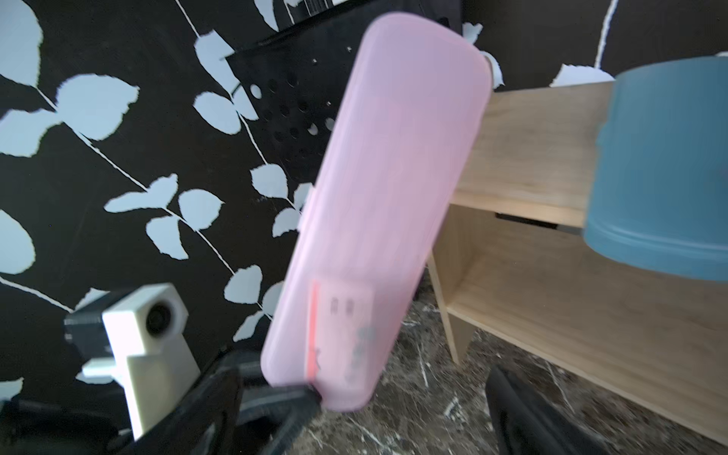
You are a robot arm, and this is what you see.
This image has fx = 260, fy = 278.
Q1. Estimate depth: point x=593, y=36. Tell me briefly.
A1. That's 35.1 cm.

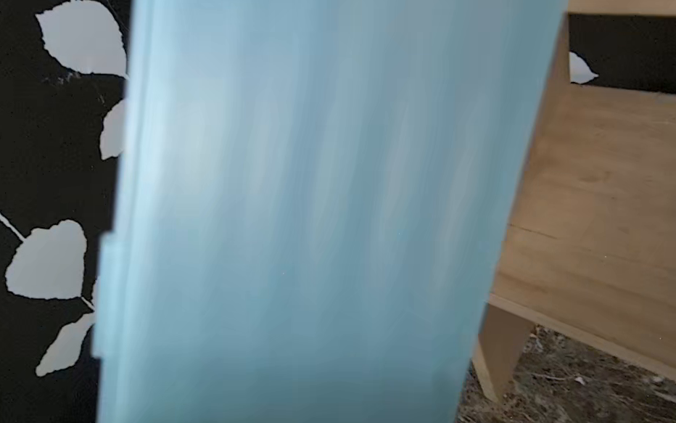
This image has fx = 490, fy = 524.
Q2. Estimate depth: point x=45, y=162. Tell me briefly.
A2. That's 52.6 cm.

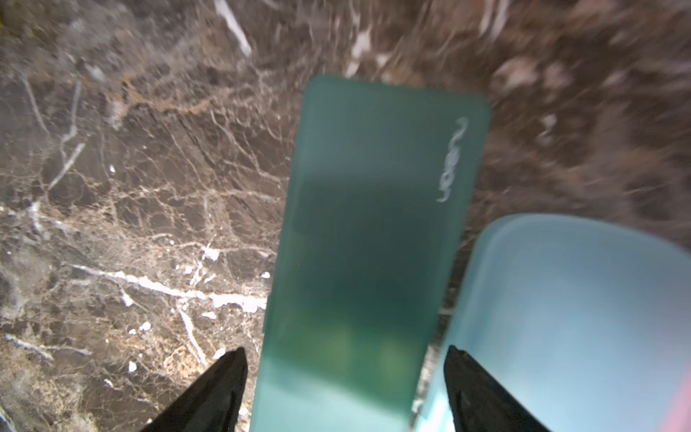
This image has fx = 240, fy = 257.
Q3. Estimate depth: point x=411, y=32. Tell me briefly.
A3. That's 10.7 cm.

